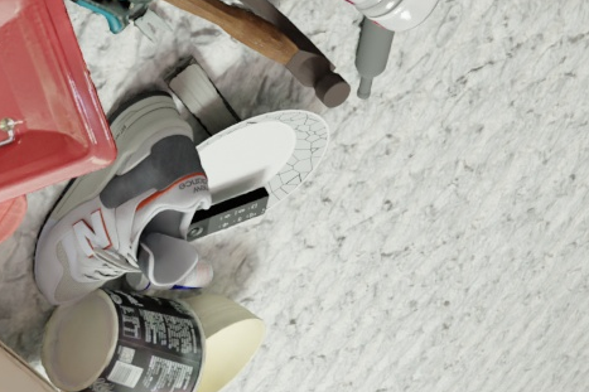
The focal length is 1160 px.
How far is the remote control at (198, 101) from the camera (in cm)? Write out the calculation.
Edge pixels: (175, 65), (225, 128)
True size across the line of sight ≈ 7.1 cm
Apparent size = √((225 − 175)² + (128 − 65)²) = 80 px
Distance = focal length × true size / apparent size = 1160 × 7.1 / 80 = 103.0 cm
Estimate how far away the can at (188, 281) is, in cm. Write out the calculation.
Edge pixels: (125, 285), (212, 266)
True size across the line of sight ≈ 8.9 cm
Apparent size = √((212 − 125)² + (285 − 266)²) = 89 px
Distance = focal length × true size / apparent size = 1160 × 8.9 / 89 = 116.0 cm
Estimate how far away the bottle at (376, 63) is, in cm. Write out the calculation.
Edge pixels: (378, 23), (364, 99)
True size across the line of sight ≈ 7.2 cm
Apparent size = √((378 − 364)² + (99 − 23)²) = 77 px
Distance = focal length × true size / apparent size = 1160 × 7.2 / 77 = 108.5 cm
